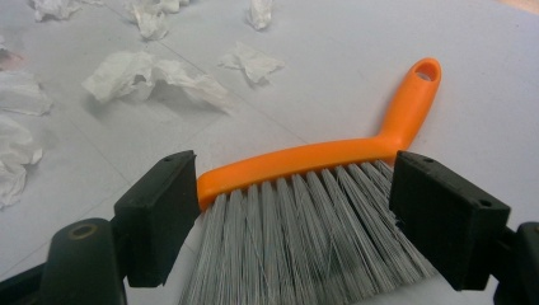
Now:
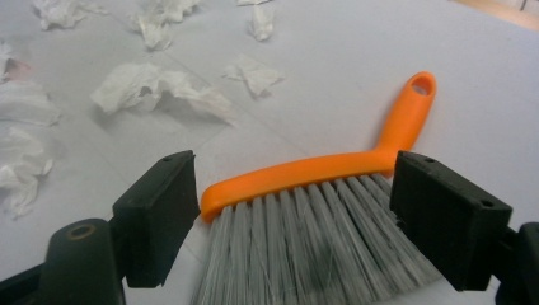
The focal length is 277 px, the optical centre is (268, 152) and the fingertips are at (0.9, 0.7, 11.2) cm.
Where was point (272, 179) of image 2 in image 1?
[269, 167]
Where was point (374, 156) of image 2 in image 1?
[377, 142]
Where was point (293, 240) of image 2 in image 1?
[290, 230]
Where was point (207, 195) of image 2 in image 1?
[200, 182]
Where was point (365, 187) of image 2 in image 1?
[366, 174]
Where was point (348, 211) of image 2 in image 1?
[349, 199]
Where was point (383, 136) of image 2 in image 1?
[386, 123]
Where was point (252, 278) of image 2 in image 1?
[246, 269]
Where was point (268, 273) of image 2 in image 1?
[264, 264]
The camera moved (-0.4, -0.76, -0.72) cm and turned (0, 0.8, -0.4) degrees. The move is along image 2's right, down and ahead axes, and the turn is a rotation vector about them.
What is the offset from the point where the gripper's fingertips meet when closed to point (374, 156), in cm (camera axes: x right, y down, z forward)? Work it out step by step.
In image 1: (377, 142)
Lens distortion: small
Without the rotation = (377, 142) rotated by (0, -0.8, 0.4) degrees = (373, 143)
Disparity in y = 143 - 156 = -13 px
Pixels from centre = 143 - 152 = -9 px
Depth = (focal length * move down - pixels from centre * move ahead) / disparity = (277 * (-0.76) - (-9) * (-0.72)) / (-13) = (-210.52 - 6.48) / (-13) = -217 / (-13) = 16.7 cm
Right of the camera = (x - centre x) * depth / focal length = (374 - 268) * 16.7 / 277 = 6.4 cm
Down from the camera = (y - centre y) * depth / focal length = (156 - 152) * 16.7 / 277 = 0.2 cm
From the fingertips = (right, down, depth) - fingertips = (6.4, 0.2, 16.7) - (0.9, 0.7, 11.2) = (5.5, -0.5, 5.5) cm
If I closed now, would that point be between the fingertips? no
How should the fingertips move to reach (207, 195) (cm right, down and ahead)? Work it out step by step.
In image 1: (200, 182)
Lens distortion: small
Without the rotation = (200, 182) rotated by (0, -0.8, 0.4) degrees = (196, 182)
Disparity in y = 182 - 195 = -13 px
Pixels from centre = 182 - 152 = 30 px
Depth = (focal length * move down - pixels from centre * move ahead) / disparity = (277 * (-0.76) - 30 * (-0.72)) / (-13) = (-210.52 - (-21.6)) / (-13) = -188.92 / (-13) = 14.5 cm
Right of the camera = (x - centre x) * depth / focal length = (207 - 268) * 14.5 / 277 = -3.2 cm
Down from the camera = (y - centre y) * depth / focal length = (195 - 152) * 14.5 / 277 = 2.3 cm
From the fingertips = (right, down, depth) - fingertips = (-3.2, 2.3, 14.5) - (0.9, 0.7, 11.2) = (-4.1, 1.6, 3.3) cm
If I closed now, would that point be between the fingertips? no
